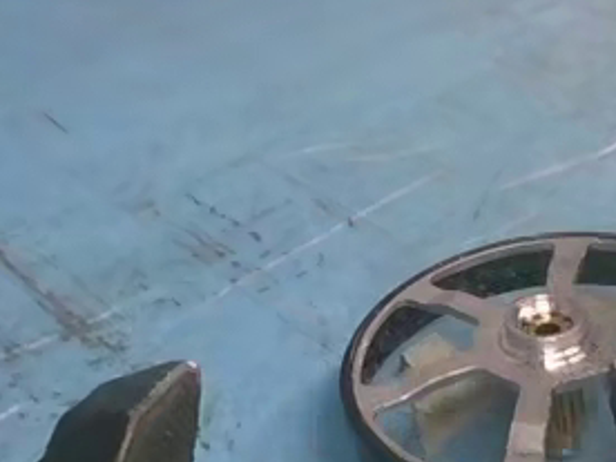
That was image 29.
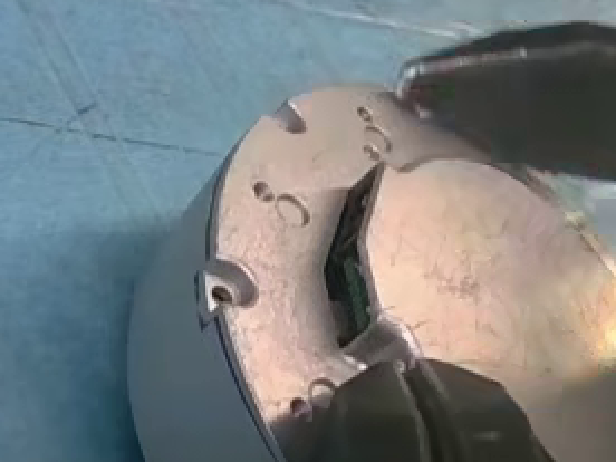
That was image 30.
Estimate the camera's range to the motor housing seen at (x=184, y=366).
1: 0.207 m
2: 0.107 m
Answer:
2: 0.107 m
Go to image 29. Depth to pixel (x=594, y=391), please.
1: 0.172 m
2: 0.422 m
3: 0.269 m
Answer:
1: 0.172 m
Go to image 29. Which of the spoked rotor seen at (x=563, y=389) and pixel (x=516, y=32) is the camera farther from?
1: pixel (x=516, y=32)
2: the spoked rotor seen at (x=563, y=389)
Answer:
1: pixel (x=516, y=32)
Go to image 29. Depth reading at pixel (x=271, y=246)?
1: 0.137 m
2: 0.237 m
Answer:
2: 0.237 m
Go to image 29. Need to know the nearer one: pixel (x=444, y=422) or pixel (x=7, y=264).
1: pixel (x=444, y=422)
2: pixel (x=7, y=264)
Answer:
1: pixel (x=444, y=422)
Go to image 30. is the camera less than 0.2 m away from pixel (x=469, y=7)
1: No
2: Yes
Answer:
1: No
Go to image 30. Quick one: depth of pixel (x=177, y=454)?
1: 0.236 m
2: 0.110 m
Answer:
2: 0.110 m
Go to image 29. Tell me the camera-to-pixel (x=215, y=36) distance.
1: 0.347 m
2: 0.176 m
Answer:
1: 0.347 m
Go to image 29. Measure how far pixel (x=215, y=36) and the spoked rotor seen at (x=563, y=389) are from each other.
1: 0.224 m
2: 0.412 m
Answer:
1: 0.224 m
